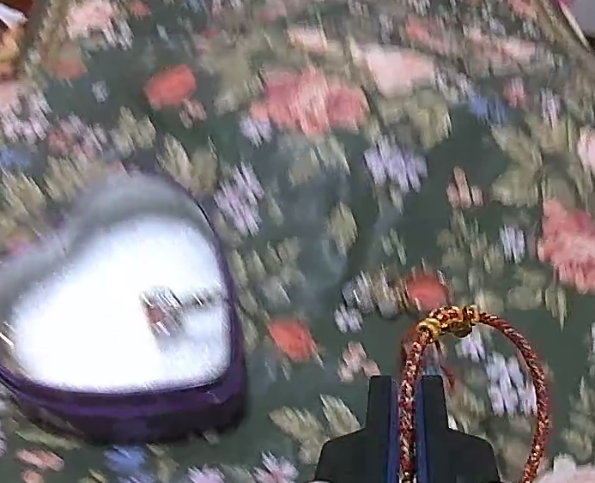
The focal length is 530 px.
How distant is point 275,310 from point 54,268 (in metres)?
0.088

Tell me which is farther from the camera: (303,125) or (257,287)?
(303,125)

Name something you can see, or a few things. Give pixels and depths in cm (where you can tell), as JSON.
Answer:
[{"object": "red-and-gold braided cord bracelet", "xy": [532, 384]}, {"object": "purple heart-shaped tin", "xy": [123, 403], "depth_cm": 14.6}, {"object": "ring", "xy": [162, 308]}]

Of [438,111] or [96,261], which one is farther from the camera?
[438,111]

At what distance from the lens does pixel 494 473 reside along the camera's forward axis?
0.271ft

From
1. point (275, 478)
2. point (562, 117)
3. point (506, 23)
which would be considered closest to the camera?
point (275, 478)

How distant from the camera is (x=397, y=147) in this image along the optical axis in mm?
238

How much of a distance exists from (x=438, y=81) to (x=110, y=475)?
26.0cm

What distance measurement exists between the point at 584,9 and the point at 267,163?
72.14 inches

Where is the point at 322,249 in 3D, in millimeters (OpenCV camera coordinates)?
(10, 3, 220)

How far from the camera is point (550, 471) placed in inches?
6.09

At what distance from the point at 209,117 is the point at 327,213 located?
79 mm

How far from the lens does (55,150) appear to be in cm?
25.3

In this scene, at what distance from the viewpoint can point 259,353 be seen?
0.189m

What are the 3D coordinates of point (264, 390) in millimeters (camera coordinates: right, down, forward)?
(-13, 51, 178)

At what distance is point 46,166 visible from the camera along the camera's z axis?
9.70 inches

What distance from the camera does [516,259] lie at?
0.226m

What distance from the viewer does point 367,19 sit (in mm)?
403
